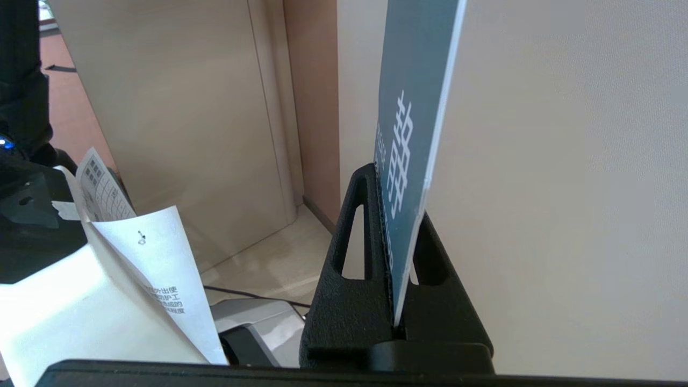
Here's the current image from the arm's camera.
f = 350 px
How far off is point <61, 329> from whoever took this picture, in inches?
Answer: 7.7 inches
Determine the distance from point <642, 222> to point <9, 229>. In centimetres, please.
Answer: 51.6 centimetres
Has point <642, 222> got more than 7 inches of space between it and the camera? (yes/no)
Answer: Yes
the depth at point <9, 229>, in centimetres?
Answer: 19.2 centimetres
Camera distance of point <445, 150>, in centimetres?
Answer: 51.4 centimetres
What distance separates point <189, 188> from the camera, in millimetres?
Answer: 883 millimetres
